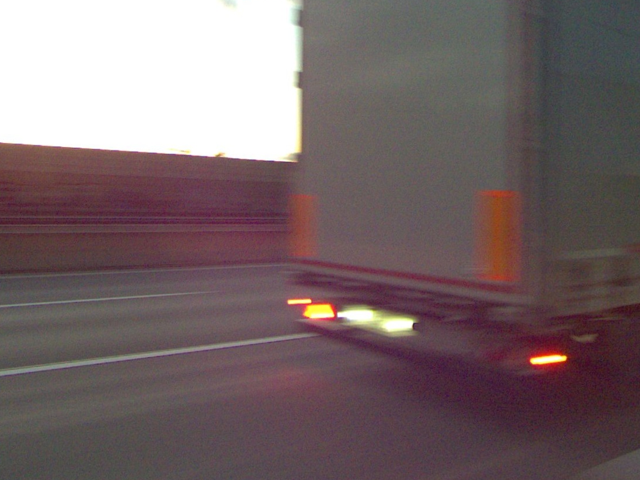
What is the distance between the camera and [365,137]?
2.89m

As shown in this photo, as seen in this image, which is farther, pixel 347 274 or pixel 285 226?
pixel 285 226

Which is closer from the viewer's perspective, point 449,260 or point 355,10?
point 355,10

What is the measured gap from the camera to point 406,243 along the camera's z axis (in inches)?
122

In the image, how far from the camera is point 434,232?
3.20 m

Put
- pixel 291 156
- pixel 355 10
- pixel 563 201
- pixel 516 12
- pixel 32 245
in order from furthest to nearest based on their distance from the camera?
pixel 32 245 > pixel 563 201 > pixel 516 12 > pixel 291 156 > pixel 355 10

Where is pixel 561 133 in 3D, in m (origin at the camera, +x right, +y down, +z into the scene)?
(1.55, -0.67, 3.96)

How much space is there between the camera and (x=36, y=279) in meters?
11.1

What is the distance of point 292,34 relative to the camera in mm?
3058

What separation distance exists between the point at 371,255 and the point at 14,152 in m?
33.7

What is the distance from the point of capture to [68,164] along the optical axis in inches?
1304

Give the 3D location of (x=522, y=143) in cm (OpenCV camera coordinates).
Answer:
(122, -57, 372)

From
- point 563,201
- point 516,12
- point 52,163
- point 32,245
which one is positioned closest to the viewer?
point 516,12

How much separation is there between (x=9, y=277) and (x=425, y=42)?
10878 millimetres

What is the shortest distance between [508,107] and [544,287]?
1076 millimetres

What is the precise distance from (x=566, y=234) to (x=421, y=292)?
1372 mm

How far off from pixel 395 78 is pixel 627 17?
257cm

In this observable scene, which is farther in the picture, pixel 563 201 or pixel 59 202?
pixel 59 202

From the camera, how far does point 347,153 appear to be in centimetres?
291

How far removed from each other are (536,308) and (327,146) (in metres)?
1.78

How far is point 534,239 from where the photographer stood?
3783 mm

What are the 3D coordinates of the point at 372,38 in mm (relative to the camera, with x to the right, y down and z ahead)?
(251, -953, 2842)

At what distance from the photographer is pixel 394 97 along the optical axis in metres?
2.87
